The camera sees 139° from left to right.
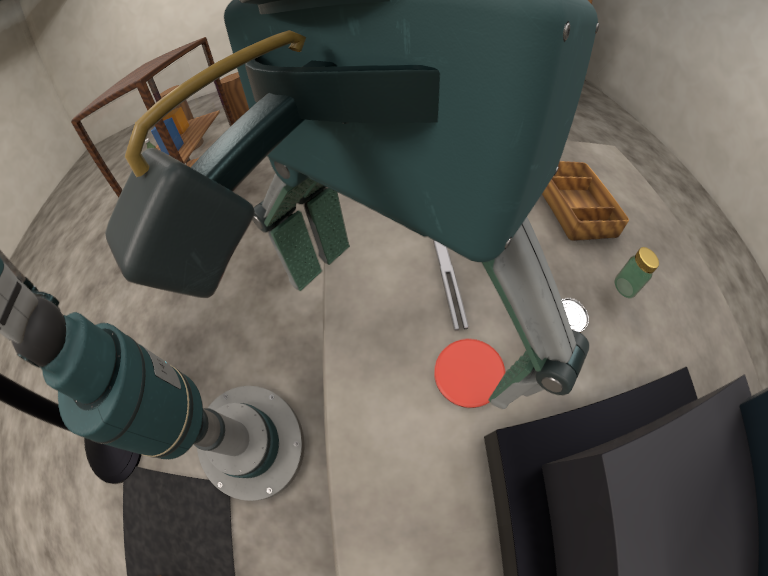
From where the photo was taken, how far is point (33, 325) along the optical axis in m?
0.310

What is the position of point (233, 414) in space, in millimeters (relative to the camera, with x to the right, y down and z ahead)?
(-660, 555, 1201)

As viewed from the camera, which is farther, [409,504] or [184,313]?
[184,313]

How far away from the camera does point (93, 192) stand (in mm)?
2881

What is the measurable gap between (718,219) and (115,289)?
5.746 meters

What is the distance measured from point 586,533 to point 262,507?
138.5 cm

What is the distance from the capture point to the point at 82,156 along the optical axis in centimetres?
400.3

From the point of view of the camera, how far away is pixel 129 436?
50.3cm

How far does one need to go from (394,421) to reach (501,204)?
16.58 inches

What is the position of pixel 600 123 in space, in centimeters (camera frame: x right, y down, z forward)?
(266.3, -202.3, 287.2)

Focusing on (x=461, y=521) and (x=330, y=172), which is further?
(x=461, y=521)

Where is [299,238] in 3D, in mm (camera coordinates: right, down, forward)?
(-61, -36, 219)

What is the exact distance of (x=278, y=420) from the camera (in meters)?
1.293

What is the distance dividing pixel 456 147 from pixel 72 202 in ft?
18.098

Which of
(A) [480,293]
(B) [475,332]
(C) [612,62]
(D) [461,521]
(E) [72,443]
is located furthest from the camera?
(C) [612,62]

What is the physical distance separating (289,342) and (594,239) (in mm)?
1418

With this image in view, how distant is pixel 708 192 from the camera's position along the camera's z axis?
217.9cm

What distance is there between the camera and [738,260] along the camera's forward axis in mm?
1642

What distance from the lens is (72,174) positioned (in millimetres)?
3563

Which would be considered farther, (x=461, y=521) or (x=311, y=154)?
(x=461, y=521)

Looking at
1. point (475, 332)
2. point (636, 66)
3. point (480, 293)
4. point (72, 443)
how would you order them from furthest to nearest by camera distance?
point (636, 66), point (72, 443), point (480, 293), point (475, 332)

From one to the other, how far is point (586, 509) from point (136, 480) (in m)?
1.959

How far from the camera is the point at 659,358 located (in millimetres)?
431
